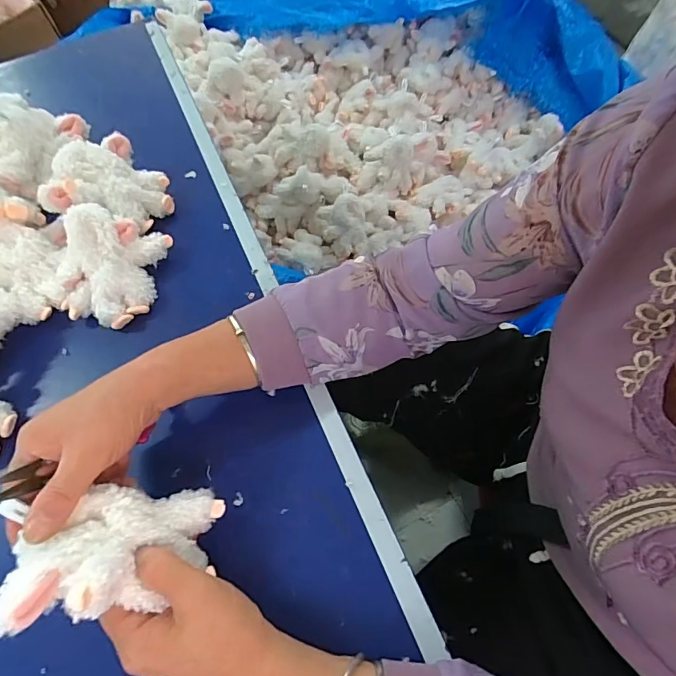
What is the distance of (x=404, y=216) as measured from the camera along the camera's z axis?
1.003 metres

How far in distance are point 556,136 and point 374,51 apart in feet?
1.663

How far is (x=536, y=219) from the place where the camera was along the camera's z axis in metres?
0.296

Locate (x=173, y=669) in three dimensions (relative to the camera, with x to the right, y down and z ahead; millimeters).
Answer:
(-101, 203, 275)

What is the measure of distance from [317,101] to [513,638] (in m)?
1.168

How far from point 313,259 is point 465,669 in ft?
2.581

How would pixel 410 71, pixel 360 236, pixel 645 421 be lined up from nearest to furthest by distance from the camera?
pixel 645 421, pixel 360 236, pixel 410 71

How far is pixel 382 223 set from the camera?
1.001 metres

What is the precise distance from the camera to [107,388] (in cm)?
32.5

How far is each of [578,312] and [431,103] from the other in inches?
40.13

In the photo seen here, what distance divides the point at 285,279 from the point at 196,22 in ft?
2.304

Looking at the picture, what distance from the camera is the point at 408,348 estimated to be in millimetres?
420

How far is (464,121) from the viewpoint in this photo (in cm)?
113.6

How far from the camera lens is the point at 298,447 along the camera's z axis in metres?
0.413

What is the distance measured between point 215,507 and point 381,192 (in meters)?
0.820

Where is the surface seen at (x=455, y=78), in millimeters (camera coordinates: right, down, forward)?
(294, -651, 1126)

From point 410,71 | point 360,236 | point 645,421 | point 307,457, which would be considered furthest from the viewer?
point 410,71

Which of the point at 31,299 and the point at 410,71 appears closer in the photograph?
the point at 31,299

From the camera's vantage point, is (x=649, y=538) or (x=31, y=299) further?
(x=31, y=299)

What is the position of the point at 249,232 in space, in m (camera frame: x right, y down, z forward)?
(-0.100, -0.119, 0.509)

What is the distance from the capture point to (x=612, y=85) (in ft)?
3.403

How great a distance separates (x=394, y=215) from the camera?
3.294 feet
